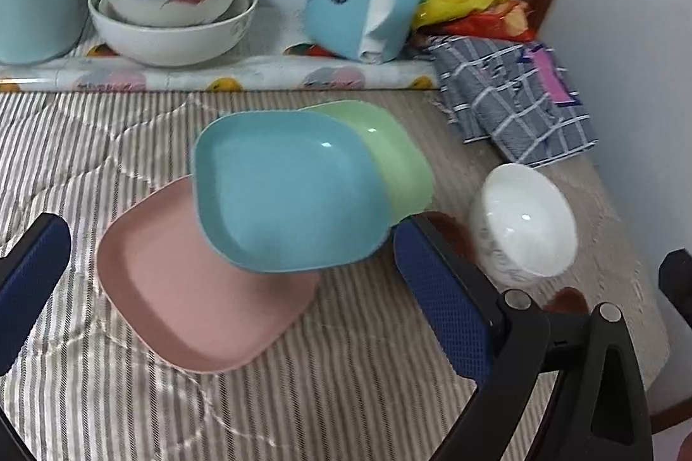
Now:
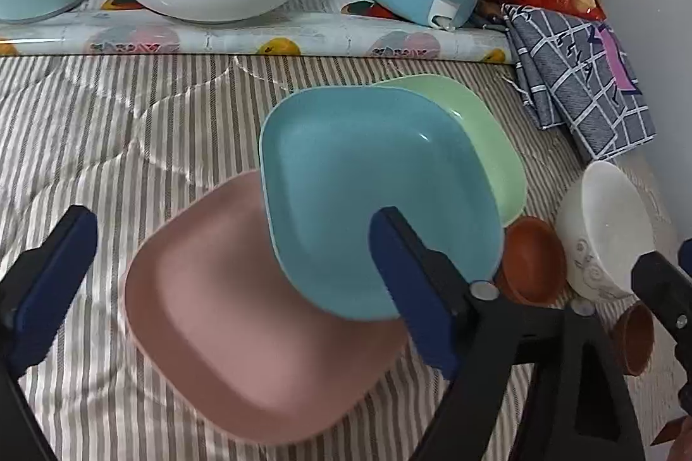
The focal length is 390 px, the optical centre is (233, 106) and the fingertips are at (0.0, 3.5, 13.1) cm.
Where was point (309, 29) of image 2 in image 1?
[250, 69]
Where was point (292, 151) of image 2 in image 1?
[221, 161]
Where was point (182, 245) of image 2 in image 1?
[141, 229]
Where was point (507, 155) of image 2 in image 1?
[417, 163]
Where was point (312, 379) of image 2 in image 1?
[239, 326]
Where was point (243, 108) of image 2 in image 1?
[194, 132]
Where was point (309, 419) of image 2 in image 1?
[235, 355]
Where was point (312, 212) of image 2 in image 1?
[238, 205]
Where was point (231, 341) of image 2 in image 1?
[177, 299]
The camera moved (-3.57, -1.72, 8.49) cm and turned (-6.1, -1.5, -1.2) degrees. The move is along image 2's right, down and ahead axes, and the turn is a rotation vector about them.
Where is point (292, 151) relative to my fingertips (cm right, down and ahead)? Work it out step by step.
In image 1: (221, 161)
Lens distortion: small
With the camera's turn undone = (221, 161) rotated by (6.1, 1.5, 1.2) degrees = (231, 119)
Parallax in x = 231 - 292 = -61 px
Pixels from centre = 231 - 233 = -2 px
Depth = (focal length × move right - pixels from centre × move ahead) / parallax = (390 × (-3.57) - (-2) × 8.49) / (-61) = (-1392.3 - (-16.98)) / (-61) = -1375.32 / (-61) = 22.5 cm
Right of the camera = (x - centre x) × depth / focal length = (292 - 233) × 22.5 / 390 = 3.4 cm
Down from the camera = (y - centre y) × depth / focal length = (151 - 106) × 22.5 / 390 = 2.6 cm
From the fingertips = (right, down, depth) - fingertips = (3.4, 2.6, 22.5) - (0.0, 3.5, 13.1) = (3.4, -0.9, 9.4) cm
Between the fingers? no
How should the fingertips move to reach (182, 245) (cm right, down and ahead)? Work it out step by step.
In image 1: (141, 229)
Lens distortion: small
With the camera's turn undone = (141, 229) rotated by (6.1, 1.5, 1.2) degrees = (152, 182)
Parallax in y = 182 - 245 = -63 px
Pixels from centre = 182 - 106 = 76 px
Depth = (focal length × move down - pixels from centre × move ahead) / parallax = (390 × (-1.72) - 76 × 8.49) / (-63) = (-670.8 - 645.24) / (-63) = -1316.04 / (-63) = 20.9 cm
Right of the camera ≈ -2.9 cm
Down from the camera ≈ 7.9 cm
From the fingertips = (right, down, depth) - fingertips = (-2.9, 7.9, 20.9) - (0.0, 3.5, 13.1) = (-2.9, 4.4, 7.8) cm
Between the fingers? no
